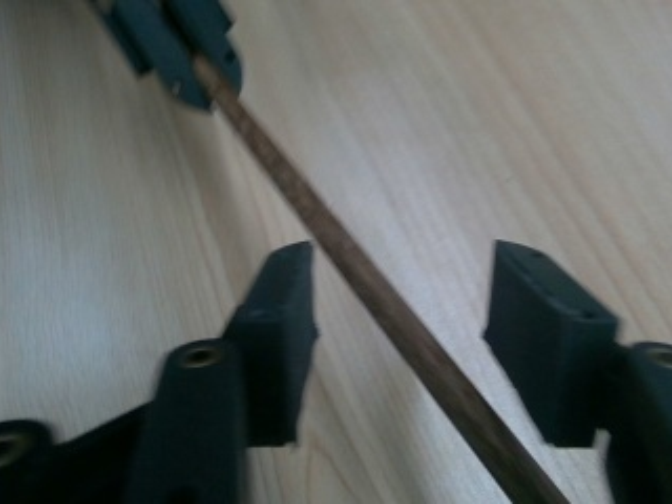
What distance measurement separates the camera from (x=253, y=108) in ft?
0.628

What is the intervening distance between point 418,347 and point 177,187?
0.124 metres

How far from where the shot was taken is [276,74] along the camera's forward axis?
0.198 m

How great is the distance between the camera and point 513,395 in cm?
14.4

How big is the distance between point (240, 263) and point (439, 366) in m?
0.097

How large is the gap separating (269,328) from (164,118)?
146mm

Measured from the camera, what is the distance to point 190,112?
19.0 centimetres

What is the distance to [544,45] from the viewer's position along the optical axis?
20.4cm

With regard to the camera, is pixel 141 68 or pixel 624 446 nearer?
pixel 624 446

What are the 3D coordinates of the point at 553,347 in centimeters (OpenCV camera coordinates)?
(3.7, 1.6, 7.5)

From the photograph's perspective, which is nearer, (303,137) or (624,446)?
(624,446)

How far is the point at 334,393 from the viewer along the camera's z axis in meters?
0.149

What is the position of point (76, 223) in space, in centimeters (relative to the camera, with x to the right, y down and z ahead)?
(-9.5, -1.0, 17.2)

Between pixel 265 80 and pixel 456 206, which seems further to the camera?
pixel 265 80

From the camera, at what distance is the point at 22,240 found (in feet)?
0.555

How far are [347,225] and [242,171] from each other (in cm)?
4.7

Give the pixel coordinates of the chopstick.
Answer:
(358, 280)

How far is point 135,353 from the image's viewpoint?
0.154m
